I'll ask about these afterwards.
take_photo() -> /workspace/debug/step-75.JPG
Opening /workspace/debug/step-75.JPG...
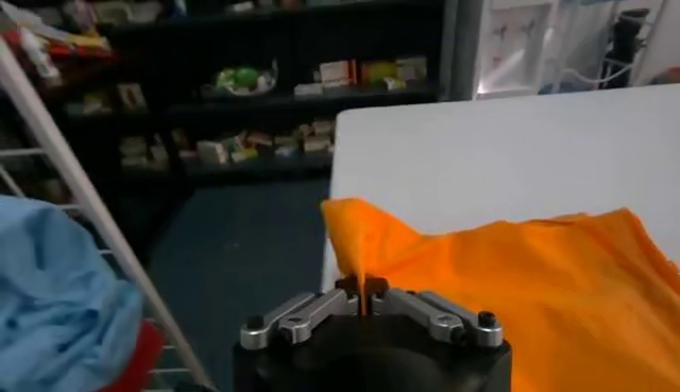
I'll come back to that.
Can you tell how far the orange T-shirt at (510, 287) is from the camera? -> about 0.28 metres
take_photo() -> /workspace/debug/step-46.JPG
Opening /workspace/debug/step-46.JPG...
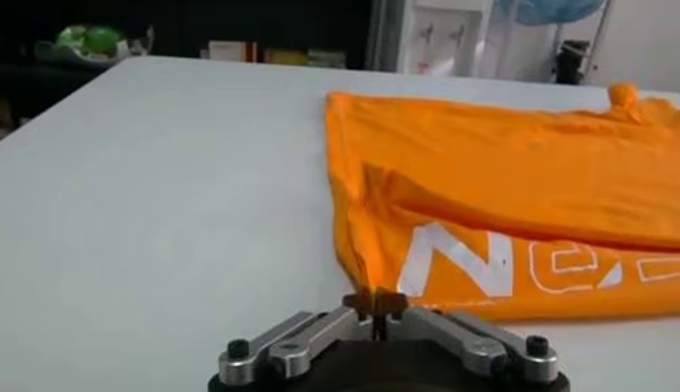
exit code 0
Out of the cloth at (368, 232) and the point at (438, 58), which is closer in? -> the cloth at (368, 232)
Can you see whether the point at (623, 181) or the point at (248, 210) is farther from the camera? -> the point at (623, 181)
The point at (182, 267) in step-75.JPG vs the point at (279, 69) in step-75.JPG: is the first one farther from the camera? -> no
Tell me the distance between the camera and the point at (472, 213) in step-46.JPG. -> about 0.30 metres
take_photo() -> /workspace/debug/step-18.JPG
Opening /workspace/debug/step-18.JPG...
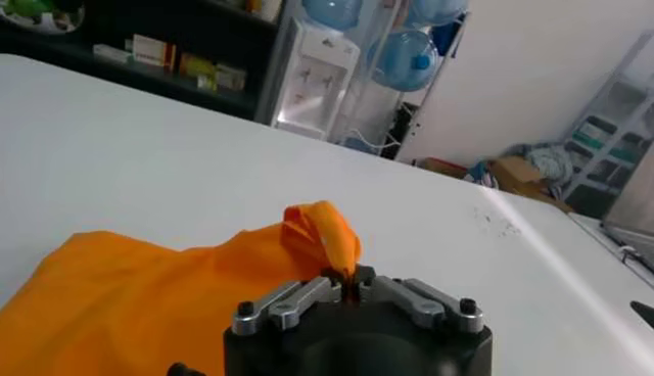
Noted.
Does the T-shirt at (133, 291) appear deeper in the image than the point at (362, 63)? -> no
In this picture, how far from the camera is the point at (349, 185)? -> about 0.56 metres
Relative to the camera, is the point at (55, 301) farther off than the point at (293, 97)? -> no
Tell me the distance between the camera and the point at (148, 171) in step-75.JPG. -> about 1.89 metres
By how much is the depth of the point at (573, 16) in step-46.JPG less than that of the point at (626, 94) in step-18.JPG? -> 0.76 metres
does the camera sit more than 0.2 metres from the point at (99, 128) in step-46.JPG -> yes
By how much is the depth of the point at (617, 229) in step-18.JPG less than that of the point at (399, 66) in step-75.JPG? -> 0.84 metres
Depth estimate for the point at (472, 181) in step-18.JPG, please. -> about 2.18 metres
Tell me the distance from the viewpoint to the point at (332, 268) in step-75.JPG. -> about 0.33 metres
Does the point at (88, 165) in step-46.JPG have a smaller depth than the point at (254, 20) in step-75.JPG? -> yes
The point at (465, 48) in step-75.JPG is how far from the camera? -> about 1.50 metres
